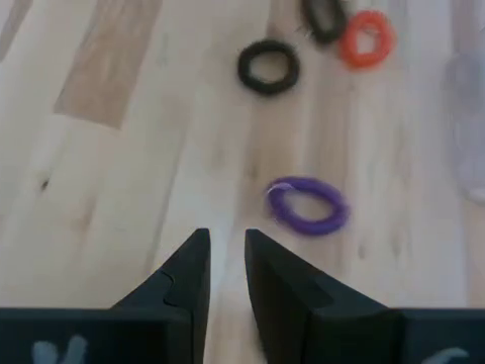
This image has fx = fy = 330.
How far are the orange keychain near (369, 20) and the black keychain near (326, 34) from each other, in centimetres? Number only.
4.2
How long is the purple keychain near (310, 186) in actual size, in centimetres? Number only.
5.4
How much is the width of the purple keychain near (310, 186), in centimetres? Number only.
3.9
